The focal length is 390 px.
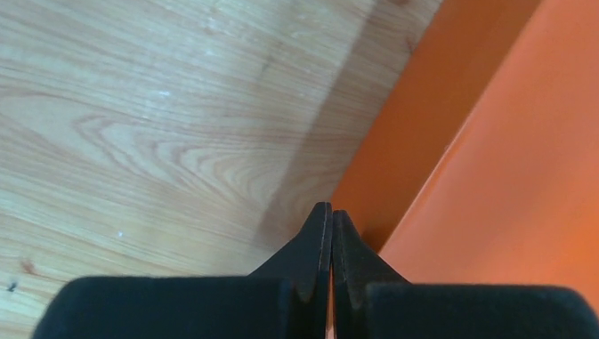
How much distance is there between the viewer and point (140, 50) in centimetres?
15.8

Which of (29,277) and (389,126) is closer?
(389,126)

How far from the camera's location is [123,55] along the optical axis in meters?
0.16

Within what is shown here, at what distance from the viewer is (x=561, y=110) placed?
0.583 feet

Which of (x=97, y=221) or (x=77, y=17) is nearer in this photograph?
(x=77, y=17)

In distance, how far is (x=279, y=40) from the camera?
162 mm

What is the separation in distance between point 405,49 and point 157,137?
116 millimetres

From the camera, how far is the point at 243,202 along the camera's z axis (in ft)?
0.63

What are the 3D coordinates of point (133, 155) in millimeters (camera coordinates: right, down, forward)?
(-73, -6, 176)

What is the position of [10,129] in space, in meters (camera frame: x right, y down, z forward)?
(-0.118, -0.016, 0.166)

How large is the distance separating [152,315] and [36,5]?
16.0 centimetres

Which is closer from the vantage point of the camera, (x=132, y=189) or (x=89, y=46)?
(x=89, y=46)

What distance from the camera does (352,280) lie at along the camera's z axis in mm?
77

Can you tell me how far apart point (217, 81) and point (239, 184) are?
0.05m

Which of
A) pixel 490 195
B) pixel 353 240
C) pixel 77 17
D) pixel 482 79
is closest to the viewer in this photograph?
pixel 353 240

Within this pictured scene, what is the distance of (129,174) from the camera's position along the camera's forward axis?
17.9cm

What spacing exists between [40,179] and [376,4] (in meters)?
0.16

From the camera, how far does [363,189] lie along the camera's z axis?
16.4 centimetres

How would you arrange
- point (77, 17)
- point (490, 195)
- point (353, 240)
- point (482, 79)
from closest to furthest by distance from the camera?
1. point (353, 240)
2. point (482, 79)
3. point (77, 17)
4. point (490, 195)

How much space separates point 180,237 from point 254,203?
0.04 m

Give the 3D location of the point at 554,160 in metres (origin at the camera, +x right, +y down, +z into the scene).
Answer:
(0.131, -0.005, 0.185)

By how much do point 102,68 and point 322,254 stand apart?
0.12 m

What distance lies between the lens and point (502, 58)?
120 mm
